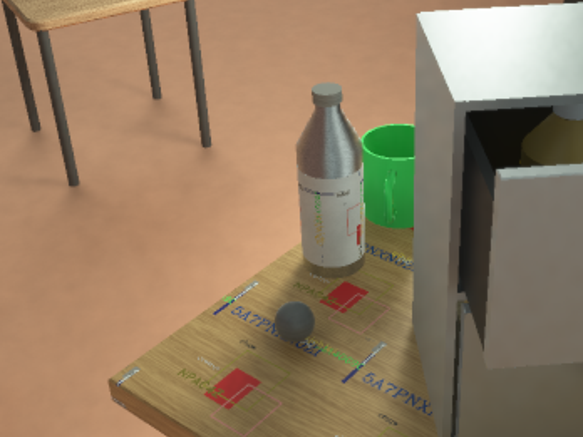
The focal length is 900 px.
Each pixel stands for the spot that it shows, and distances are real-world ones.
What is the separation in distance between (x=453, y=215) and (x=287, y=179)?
5.650 ft

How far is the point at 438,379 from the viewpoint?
74.6 cm

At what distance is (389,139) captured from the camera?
1072 millimetres

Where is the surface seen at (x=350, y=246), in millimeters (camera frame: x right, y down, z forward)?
(63, 30, 951)

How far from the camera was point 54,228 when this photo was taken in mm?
2212

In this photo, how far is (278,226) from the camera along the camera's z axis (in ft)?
7.083

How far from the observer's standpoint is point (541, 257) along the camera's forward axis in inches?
21.49

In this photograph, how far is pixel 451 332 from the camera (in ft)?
2.253

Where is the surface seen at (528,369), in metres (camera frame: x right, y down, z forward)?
(0.184, 0.117, 0.694)

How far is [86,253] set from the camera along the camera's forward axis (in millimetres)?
2112

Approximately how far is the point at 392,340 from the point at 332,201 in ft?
0.499

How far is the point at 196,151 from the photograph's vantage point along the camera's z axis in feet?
8.217

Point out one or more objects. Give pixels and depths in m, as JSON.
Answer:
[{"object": "bottle", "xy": [330, 188], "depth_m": 0.905}, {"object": "mug", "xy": [389, 174], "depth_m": 0.986}]
